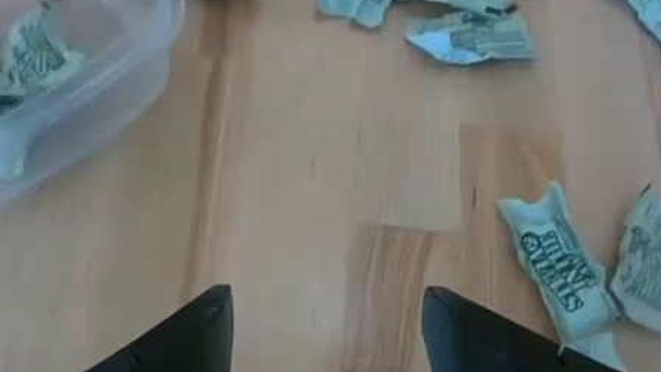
Q1. If the image is revealed gradually from the bottom up, which of the pale green packet located at (566, 271) or the green-white packet located at (467, 37) appears first?
A1. the pale green packet

Q2. If a gradient fades the image to black at its top edge, which of the green-white packet located at (467, 37) or the pale green packet located at (566, 271) would be dimmed more?
A2. the green-white packet

